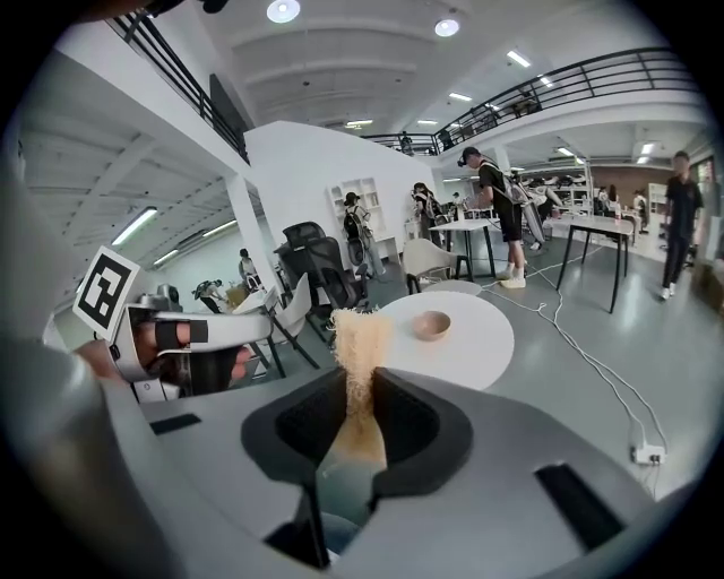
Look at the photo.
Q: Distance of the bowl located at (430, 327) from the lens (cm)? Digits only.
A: 53.1
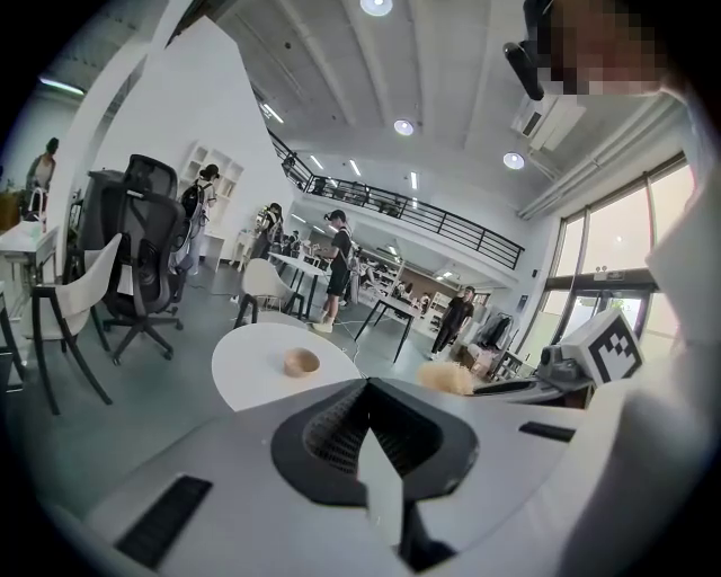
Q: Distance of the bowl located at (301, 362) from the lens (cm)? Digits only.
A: 51.6
